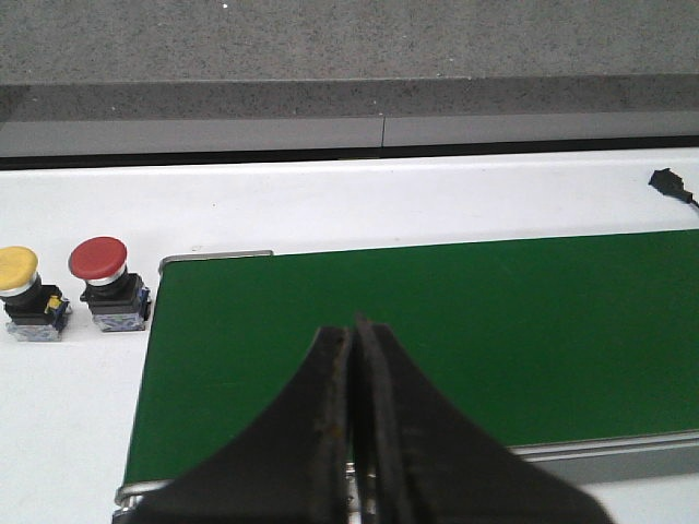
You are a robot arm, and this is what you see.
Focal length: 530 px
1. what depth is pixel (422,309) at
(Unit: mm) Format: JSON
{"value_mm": 356}
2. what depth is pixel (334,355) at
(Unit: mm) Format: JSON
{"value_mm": 100}
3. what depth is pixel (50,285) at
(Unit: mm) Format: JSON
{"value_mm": 399}
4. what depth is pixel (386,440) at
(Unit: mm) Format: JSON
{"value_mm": 76}
